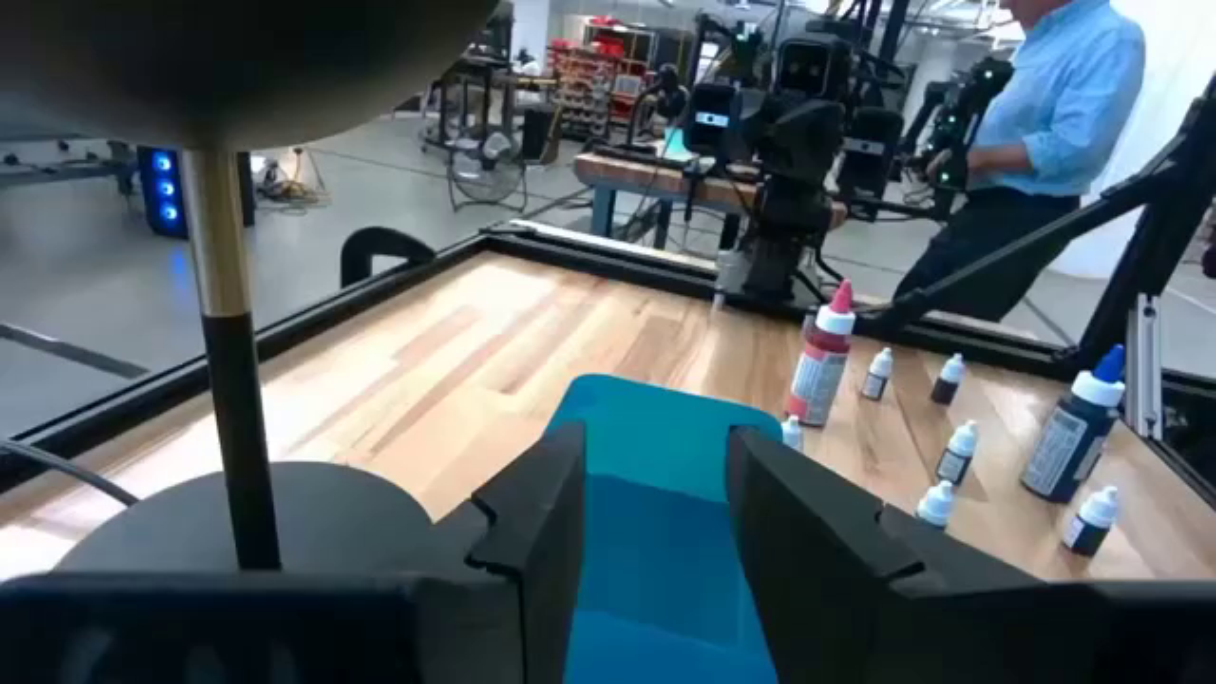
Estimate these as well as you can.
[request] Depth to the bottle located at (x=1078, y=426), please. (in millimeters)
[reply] approx. 430 millimeters
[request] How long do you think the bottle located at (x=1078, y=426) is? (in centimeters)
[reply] approx. 12.0 centimeters
